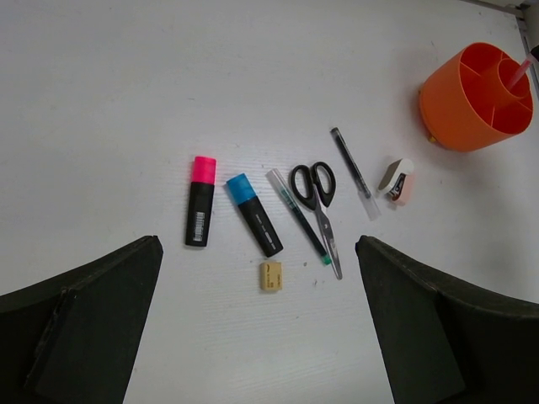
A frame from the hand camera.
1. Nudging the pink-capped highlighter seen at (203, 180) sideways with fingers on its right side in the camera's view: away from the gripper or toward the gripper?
away from the gripper
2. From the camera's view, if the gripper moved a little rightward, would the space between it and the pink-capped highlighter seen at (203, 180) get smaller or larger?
larger
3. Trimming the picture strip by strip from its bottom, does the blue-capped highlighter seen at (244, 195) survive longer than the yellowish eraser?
yes
